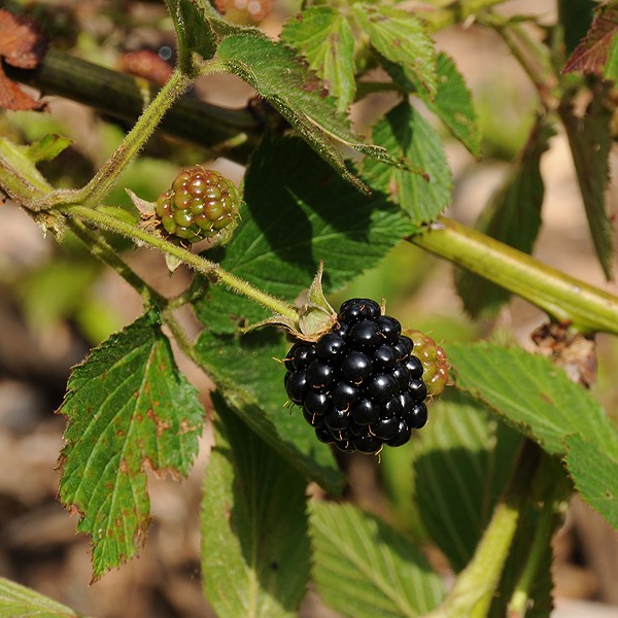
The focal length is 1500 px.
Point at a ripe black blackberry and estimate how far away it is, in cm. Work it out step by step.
Position in the image: (359, 381)
Opposite edges: (337, 313), (382, 445)
Span in pixels = sqrt((382 - 337)^2 + (445 - 313)^2) = 139 px
Actual span: about 2.0 cm
Distance = focal length * actual span / span in pixels = 1500 * 2.0 / 139 = 21.6 cm
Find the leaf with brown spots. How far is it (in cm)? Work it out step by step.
Position in the image: (125, 436)
Opposite edges: (96, 578), (151, 310)
Span in pixels = sqrt((151 - 96)^2 + (578 - 310)^2) = 274 px
Actual span: about 4.2 cm
Distance = focal length * actual span / span in pixels = 1500 * 4.2 / 274 = 23.0 cm
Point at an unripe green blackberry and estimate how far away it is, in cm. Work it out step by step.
Position in the image: (198, 205)
Opposite edges: (159, 218), (239, 192)
Span in pixels = sqrt((239 - 159)^2 + (218 - 192)^2) = 84 px
Actual span: about 1.2 cm
Distance = focal length * actual span / span in pixels = 1500 * 1.2 / 84 = 21.4 cm
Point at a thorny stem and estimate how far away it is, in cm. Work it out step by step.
Position in the image: (182, 258)
Opposite edges: (65, 206), (296, 313)
Span in pixels = sqrt((296 - 65)^2 + (313 - 206)^2) = 255 px
Actual span: about 3.6 cm
Distance = focal length * actual span / span in pixels = 1500 * 3.6 / 255 = 21.2 cm
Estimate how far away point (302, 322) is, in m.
0.218
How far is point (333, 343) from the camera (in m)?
0.215
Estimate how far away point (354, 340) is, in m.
0.216
